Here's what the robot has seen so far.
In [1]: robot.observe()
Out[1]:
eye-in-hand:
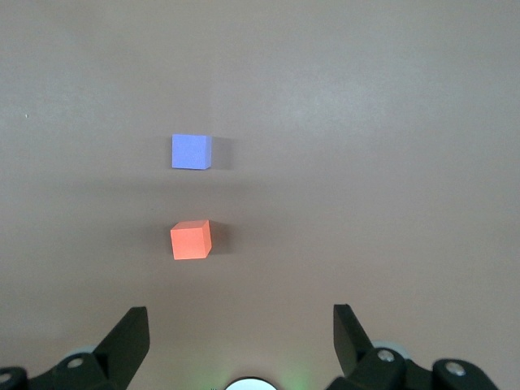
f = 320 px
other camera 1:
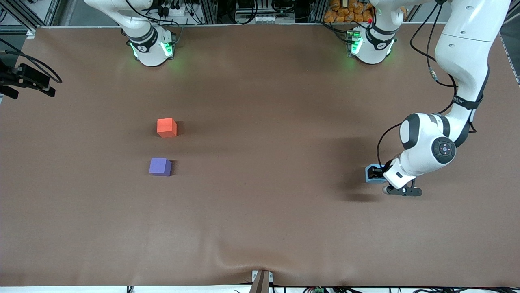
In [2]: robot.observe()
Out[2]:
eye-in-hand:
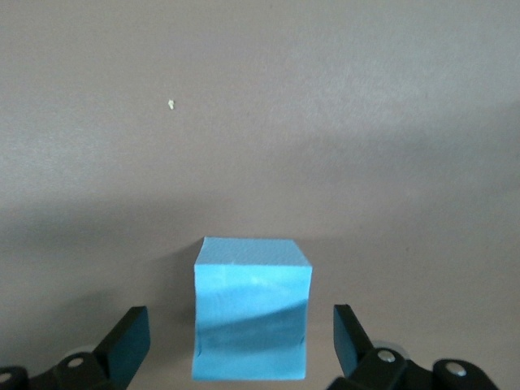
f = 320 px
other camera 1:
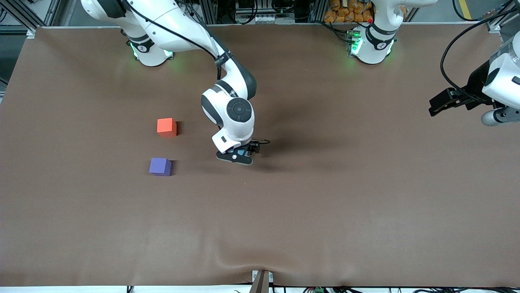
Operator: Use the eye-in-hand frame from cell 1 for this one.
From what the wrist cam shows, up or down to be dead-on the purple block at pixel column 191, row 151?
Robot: Up
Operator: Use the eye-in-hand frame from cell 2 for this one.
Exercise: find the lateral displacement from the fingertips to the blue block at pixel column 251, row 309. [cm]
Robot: Right by 0.6 centimeters
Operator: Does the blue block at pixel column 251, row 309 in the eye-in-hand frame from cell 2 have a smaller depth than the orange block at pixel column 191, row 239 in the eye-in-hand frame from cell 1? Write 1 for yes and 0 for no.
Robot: 1
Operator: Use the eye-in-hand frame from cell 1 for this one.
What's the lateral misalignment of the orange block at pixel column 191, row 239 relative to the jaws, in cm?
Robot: Left by 11.8 centimeters
